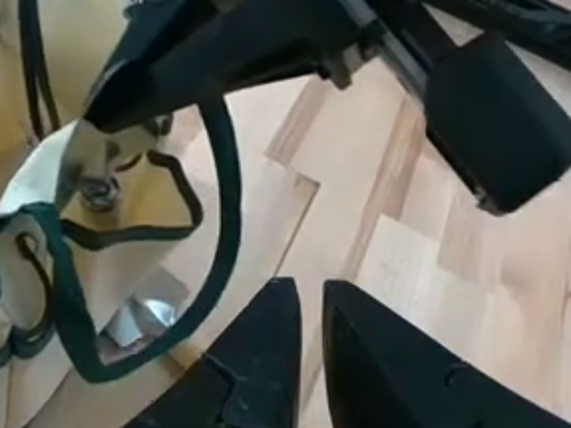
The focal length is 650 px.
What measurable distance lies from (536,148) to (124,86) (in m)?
0.122

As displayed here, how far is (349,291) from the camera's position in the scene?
101mm

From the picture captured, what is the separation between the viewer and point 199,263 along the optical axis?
381 millimetres

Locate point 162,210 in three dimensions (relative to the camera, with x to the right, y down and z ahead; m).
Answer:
(-0.047, -0.002, 0.245)

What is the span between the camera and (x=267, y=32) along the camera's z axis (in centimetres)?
18.4

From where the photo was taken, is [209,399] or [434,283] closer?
[209,399]

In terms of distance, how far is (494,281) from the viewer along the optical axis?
440mm

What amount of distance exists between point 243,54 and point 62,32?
0.104 metres

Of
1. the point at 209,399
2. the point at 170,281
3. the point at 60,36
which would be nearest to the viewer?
the point at 209,399

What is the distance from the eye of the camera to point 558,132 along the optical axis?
0.551ft

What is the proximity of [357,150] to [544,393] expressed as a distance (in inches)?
7.97

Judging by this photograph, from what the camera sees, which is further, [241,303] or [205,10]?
[241,303]

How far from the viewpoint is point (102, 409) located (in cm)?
31.9

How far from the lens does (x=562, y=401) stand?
0.402 metres

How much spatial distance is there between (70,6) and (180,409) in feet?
0.742

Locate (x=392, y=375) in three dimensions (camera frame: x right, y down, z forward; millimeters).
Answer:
(12, 18, 72)

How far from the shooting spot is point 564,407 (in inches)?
15.78

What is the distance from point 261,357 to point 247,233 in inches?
12.98

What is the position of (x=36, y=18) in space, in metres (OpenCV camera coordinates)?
(-0.100, -0.078, 0.250)

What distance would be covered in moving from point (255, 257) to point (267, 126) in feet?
0.371

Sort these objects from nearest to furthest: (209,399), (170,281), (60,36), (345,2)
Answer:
(209,399) → (345,2) → (60,36) → (170,281)

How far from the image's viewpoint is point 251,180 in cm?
43.0
